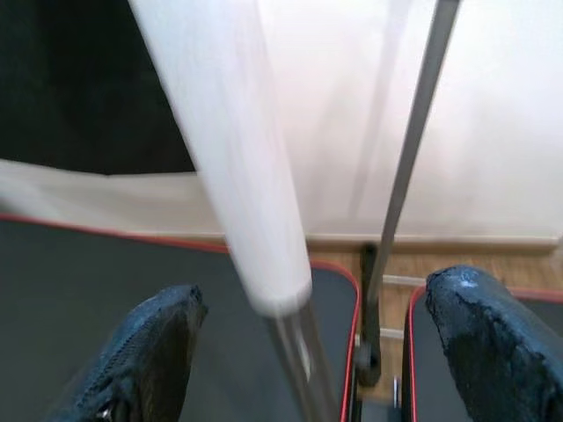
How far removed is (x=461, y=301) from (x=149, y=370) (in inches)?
2.78

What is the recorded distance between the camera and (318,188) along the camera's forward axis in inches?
28.78

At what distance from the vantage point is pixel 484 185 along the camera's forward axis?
2.152ft

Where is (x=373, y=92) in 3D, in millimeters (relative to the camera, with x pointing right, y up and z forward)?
(134, 168, 512)

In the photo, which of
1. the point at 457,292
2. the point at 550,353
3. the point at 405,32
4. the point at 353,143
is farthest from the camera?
the point at 353,143

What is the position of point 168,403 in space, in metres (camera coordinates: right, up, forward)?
(-0.026, -0.044, 0.079)

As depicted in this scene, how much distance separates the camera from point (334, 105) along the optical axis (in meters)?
0.543

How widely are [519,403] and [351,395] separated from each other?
242 millimetres

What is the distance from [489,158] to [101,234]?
0.608 m

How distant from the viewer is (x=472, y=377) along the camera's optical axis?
0.261 feet

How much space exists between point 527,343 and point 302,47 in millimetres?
465

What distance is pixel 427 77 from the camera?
360 mm

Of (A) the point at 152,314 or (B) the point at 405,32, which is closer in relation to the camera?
(A) the point at 152,314

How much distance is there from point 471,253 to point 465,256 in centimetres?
1.5

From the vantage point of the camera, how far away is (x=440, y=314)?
9.1cm

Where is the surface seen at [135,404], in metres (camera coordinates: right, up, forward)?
(-0.027, -0.037, 0.066)

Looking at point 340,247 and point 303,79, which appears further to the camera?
point 340,247

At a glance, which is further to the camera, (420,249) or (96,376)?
(420,249)

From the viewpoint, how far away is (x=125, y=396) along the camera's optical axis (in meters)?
0.063

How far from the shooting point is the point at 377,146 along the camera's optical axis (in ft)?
1.988

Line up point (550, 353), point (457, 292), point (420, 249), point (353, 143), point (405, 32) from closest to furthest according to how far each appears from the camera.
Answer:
point (550, 353) < point (457, 292) < point (405, 32) < point (353, 143) < point (420, 249)

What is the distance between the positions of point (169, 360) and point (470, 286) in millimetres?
72

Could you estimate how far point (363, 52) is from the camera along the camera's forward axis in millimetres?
458
